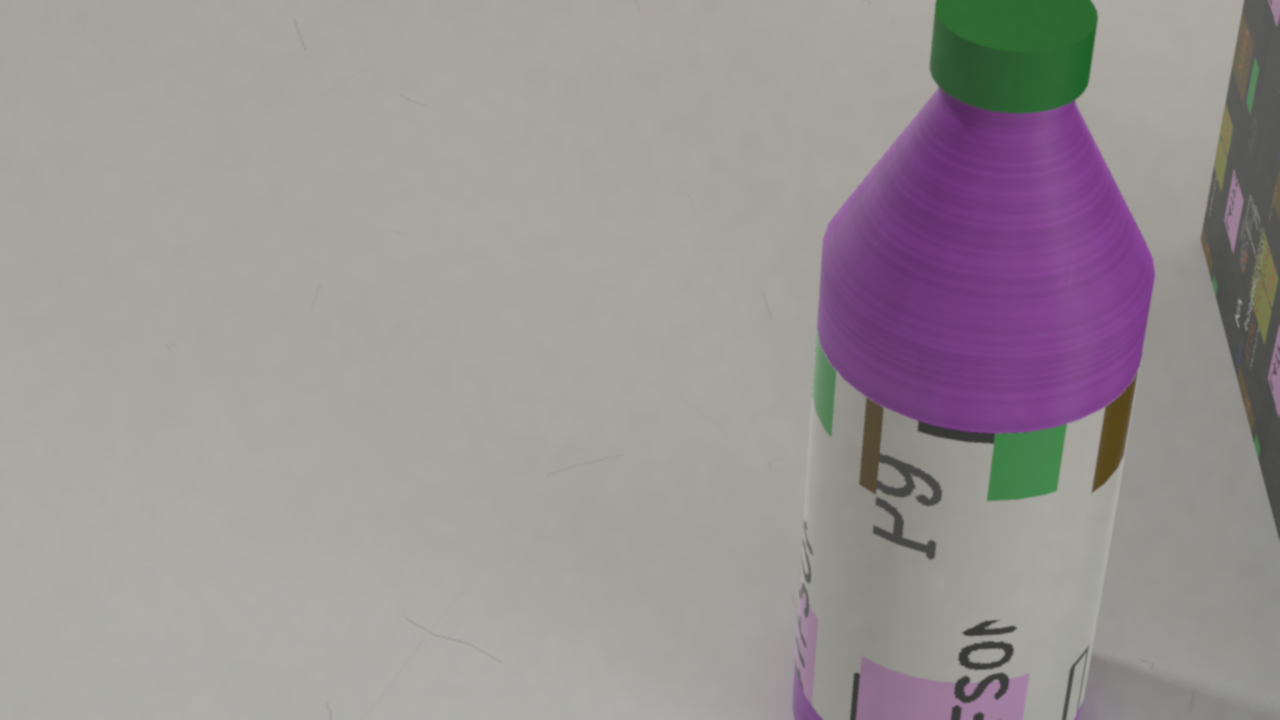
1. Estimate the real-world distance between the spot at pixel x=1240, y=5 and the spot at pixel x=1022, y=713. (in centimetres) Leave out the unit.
38.1
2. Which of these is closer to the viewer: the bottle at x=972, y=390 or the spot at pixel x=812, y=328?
bottle at x=972, y=390
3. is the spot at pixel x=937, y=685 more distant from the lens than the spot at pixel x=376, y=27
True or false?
False.
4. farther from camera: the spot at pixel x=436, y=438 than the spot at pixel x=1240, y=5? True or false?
False.
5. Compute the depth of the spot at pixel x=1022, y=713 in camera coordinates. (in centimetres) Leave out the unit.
51.9
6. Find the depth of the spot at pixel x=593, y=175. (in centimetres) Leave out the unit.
73.6
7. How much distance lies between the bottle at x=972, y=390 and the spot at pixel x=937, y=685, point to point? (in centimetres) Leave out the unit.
7.9
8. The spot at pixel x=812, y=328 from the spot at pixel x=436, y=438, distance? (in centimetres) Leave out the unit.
11.3
